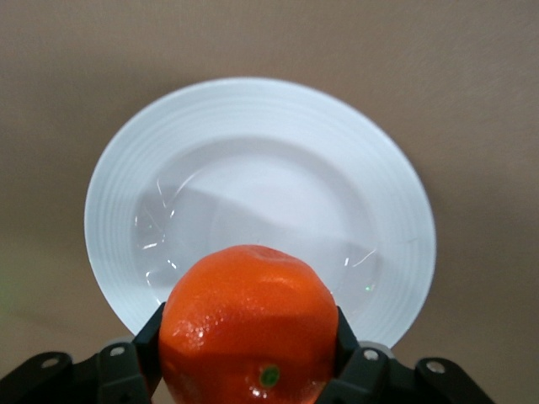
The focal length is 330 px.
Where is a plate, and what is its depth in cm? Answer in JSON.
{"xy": [242, 160], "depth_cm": 20.0}
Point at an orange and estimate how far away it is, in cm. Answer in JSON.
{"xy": [248, 334], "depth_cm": 10.8}
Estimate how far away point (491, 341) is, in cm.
23.8
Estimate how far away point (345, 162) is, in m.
0.179
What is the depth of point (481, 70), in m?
0.177
